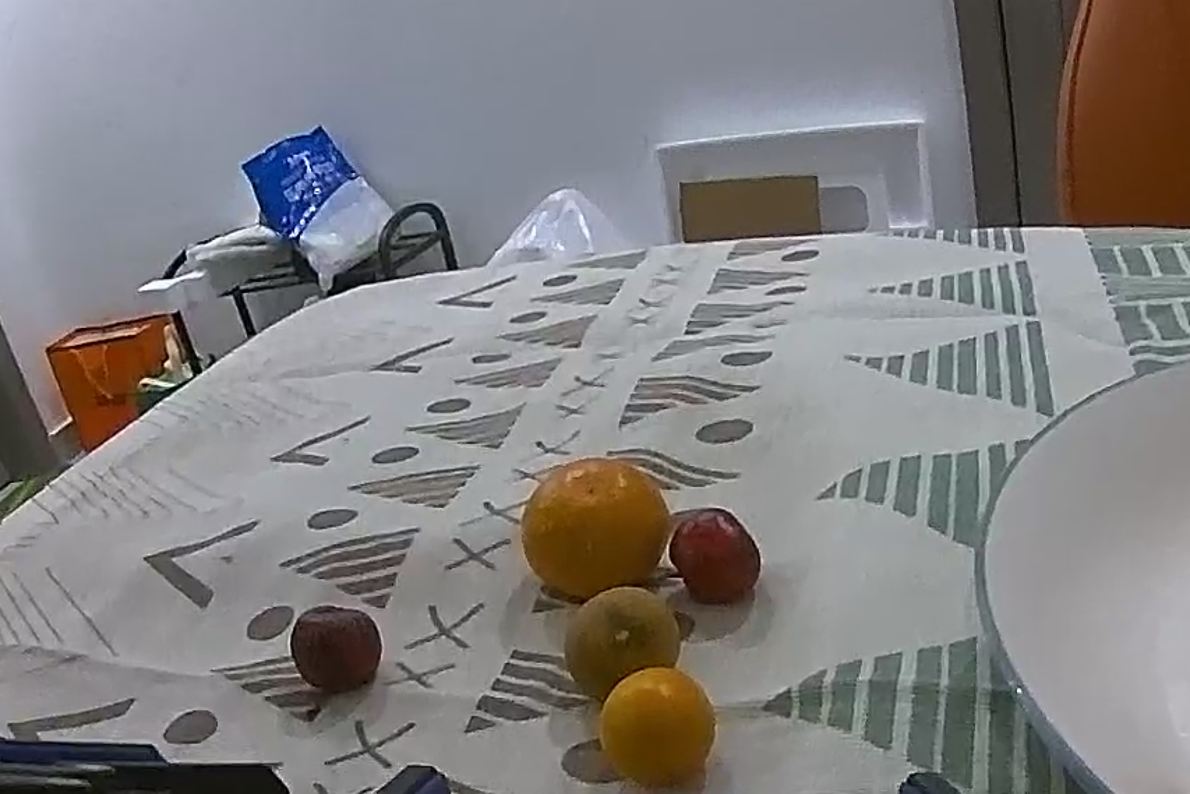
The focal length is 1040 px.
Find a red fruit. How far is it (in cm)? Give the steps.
Location: (712, 551)
Edges: (689, 512), (740, 598)
Apparent size = sqrt((740 - 689)^2 + (598 - 512)^2) = 100 px
Actual size ≈ 2.7 cm
Distance from the camera = focal length * actual size / apparent size = 1040 * 2.7 / 100 = 28.1 cm
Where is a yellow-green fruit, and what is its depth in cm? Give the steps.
Location: (620, 632)
Edges: (567, 663), (672, 611)
Apparent size = sqrt((672 - 567)^2 + (663 - 611)^2) = 117 px
Actual size ≈ 2.8 cm
Distance from the camera = focal length * actual size / apparent size = 1040 * 2.8 / 117 = 24.9 cm
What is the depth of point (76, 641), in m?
0.320
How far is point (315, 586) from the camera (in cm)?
31.9
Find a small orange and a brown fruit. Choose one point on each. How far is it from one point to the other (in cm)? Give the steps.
Small orange: pixel (657, 722), depth ≈ 21.8 cm
Brown fruit: pixel (332, 639), depth ≈ 26.9 cm
Gap across the image ≈ 8.9 cm
Depth gap = 26.9 - 21.8 = 5.1 cm
Distance = sqrt(gap across the image^2 + depth gap^2) = sqrt(8.9^2 + 5.1^2) = 10.3 cm
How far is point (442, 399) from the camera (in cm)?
42.9
